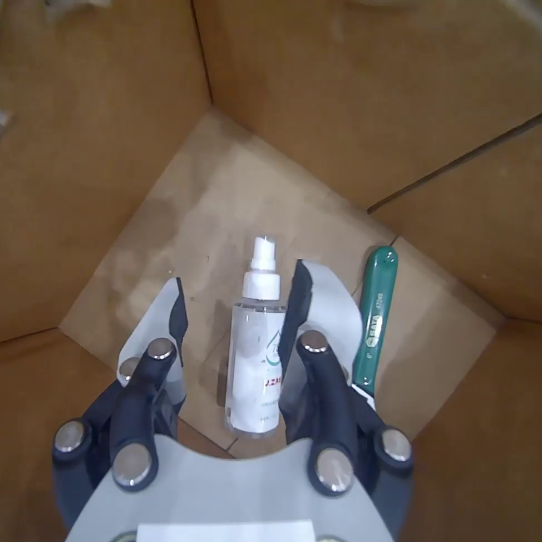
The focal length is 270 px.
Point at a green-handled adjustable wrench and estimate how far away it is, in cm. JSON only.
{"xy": [381, 268], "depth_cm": 19.5}
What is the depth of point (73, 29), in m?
0.085
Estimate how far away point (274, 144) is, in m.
0.198
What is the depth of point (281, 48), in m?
0.112
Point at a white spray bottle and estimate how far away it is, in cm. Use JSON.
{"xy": [257, 313], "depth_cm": 17.5}
